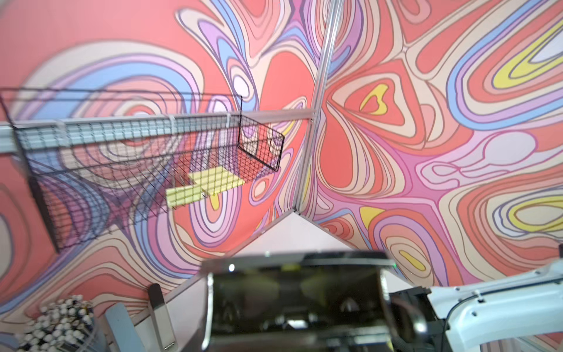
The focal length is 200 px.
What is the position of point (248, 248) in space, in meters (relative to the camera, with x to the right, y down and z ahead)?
(-0.126, 0.264, 0.738)

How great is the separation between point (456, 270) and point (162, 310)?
0.890m

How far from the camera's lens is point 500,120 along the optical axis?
0.514 metres

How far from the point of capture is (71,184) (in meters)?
0.339

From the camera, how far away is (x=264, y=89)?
0.611m

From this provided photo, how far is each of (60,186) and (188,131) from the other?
220 millimetres

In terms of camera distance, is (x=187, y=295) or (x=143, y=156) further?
(x=187, y=295)

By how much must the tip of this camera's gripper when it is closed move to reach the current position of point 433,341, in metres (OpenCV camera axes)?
(0.213, 0.172, 0.181)

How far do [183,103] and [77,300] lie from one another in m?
0.390

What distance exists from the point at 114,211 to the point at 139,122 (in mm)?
193

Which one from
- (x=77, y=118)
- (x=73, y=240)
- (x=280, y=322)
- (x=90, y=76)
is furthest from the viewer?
(x=73, y=240)

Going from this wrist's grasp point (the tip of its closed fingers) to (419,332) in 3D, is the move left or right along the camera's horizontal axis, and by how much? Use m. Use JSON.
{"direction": "right", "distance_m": 0.197}

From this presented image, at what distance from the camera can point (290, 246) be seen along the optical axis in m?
0.779

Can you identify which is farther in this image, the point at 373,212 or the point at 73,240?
the point at 373,212

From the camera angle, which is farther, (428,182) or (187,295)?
(428,182)

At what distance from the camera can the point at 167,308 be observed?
0.524 metres

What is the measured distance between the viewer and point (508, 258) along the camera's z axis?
0.568 meters

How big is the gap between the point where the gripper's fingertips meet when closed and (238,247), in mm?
713

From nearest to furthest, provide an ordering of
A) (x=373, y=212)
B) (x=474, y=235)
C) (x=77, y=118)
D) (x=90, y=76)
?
(x=77, y=118)
(x=90, y=76)
(x=474, y=235)
(x=373, y=212)

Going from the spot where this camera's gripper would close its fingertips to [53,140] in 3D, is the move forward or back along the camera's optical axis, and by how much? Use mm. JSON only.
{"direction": "forward", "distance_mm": 177}

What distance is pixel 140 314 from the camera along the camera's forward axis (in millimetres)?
506

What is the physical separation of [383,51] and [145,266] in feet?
2.992

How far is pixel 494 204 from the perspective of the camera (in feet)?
1.834

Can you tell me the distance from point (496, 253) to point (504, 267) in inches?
1.72

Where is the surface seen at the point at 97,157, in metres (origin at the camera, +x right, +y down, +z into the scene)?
(-0.333, -0.026, 0.353)

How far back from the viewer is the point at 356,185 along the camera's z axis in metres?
0.805

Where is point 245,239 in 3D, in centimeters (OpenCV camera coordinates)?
(-14.6, 24.8, 78.6)
